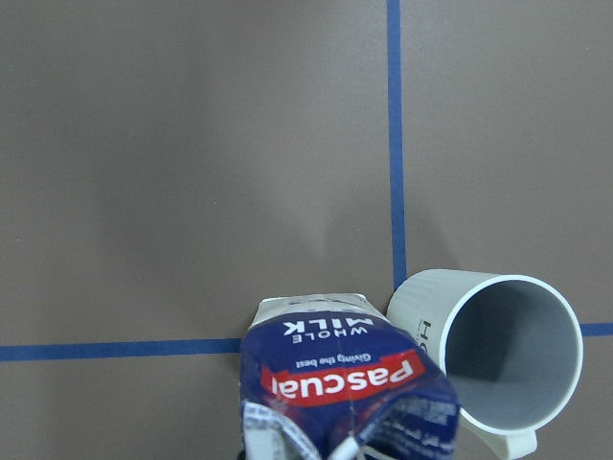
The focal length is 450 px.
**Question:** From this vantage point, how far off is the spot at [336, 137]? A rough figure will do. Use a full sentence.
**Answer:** The distance from the camera to the spot at [336, 137] is 32 centimetres.

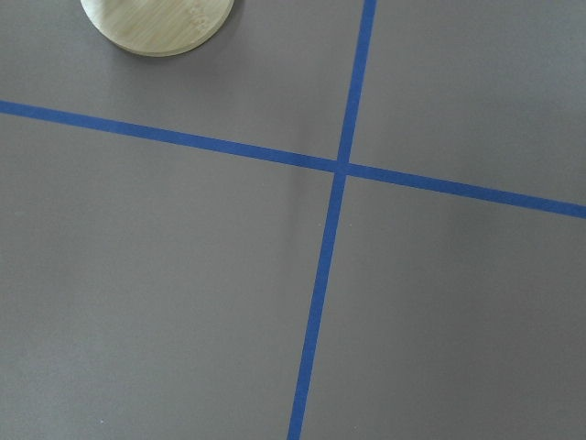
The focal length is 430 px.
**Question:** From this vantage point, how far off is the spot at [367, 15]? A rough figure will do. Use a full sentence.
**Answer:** The distance from the camera to the spot at [367, 15] is 35 centimetres.

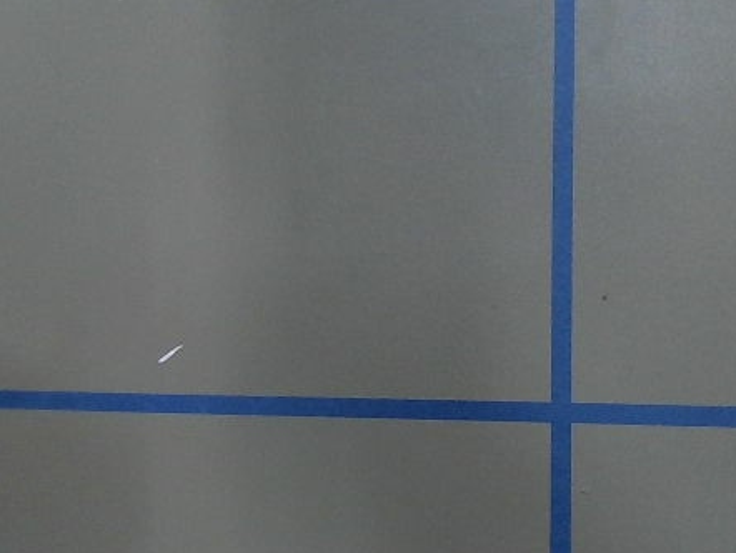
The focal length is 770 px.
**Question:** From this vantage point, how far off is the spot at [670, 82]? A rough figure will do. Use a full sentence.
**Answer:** The distance from the camera to the spot at [670, 82] is 37 centimetres.

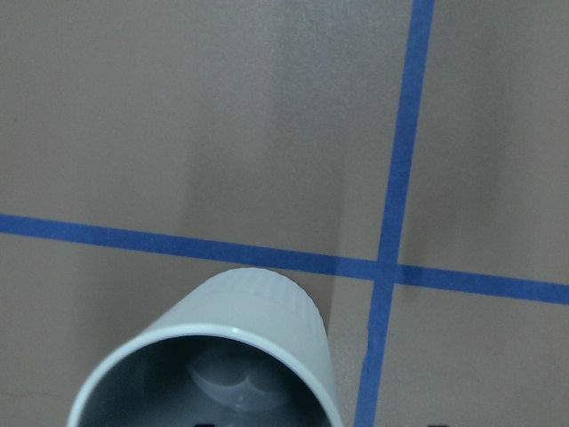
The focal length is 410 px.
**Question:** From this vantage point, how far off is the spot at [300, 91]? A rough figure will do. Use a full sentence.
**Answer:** The distance from the camera to the spot at [300, 91] is 20 centimetres.

